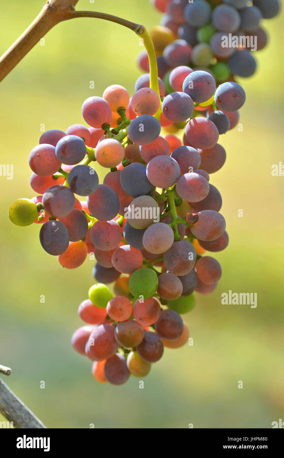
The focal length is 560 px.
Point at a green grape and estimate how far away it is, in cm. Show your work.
Position in the image: (143, 283)
Endpoints: (136, 297), (151, 269)
Apparent span = √((151 - 136)² + (297 - 269)²) = 32 px
Actual span ≈ 1.6 cm
Depth = focal length × actual span / apparent span = 560 × 1.6 / 32 = 28.0 cm
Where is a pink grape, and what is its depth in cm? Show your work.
Position in the image: (208, 225)
Endpoints: (194, 236), (222, 215)
Apparent span = √((222 - 194)² + (236 - 215)²) = 35 px
Actual span ≈ 1.7 cm
Depth = focal length × actual span / apparent span = 560 × 1.7 / 35 = 27.2 cm
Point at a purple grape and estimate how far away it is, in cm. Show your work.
Position in the image: (54, 238)
Endpoints: (50, 220), (57, 255)
Apparent span = √((57 - 50)² + (255 - 220)²) = 36 px
Actual span ≈ 1.7 cm
Depth = focal length × actual span / apparent span = 560 × 1.7 / 36 = 26.4 cm
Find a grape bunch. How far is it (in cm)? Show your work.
Position in the image: (134, 214)
Endpoints: (113, 383), (148, 74)
Apparent span = √((148 - 113)² + (383 - 74)²) = 311 px
Actual span ≈ 15.4 cm
Depth = focal length × actual span / apparent span = 560 × 15.4 / 311 = 27.7 cm
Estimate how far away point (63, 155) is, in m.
0.252
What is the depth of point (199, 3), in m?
0.363
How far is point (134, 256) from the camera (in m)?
0.280
